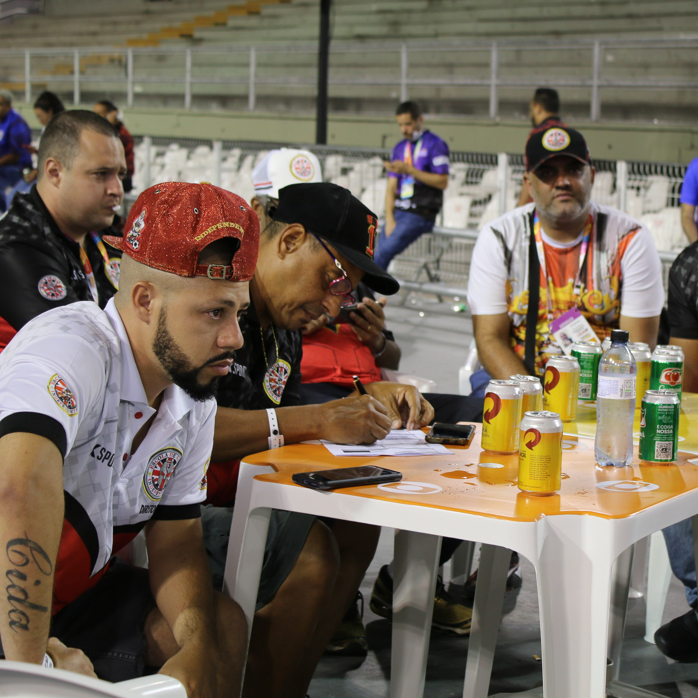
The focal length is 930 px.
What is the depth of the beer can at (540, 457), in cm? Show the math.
Opposite edges: (541, 410), (539, 495)
Actual size parallel to the image plane ≈ 16.2 cm
Apparent size = √((541 − 539)² + (495 − 410)²) = 85 px
Distance = focal length × actual size / apparent size = 930 × 16.2 / 85 = 177.2 cm
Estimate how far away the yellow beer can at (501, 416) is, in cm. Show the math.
Opposite edges: (504, 380), (499, 453)
Actual size parallel to the image plane ≈ 16.6 cm
Apparent size = √((504 − 499)² + (453 − 380)²) = 73 px
Distance = focal length × actual size / apparent size = 930 × 16.6 / 73 = 211.5 cm
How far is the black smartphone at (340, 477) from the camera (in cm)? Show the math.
Opposite edges: (297, 484), (399, 472)
Actual size parallel to the image plane ≈ 20.3 cm
Apparent size = √((399 − 297)² + (484 − 472)²) = 103 px
Distance = focal length × actual size / apparent size = 930 × 20.3 / 103 = 183.3 cm
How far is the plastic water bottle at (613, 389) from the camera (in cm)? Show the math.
Opposite edges: (619, 329), (613, 465)
Actual size parallel to the image plane ≈ 29.8 cm
Apparent size = √((619 − 613)² + (465 − 329)²) = 136 px
Distance = focal length × actual size / apparent size = 930 × 29.8 / 136 = 203.8 cm
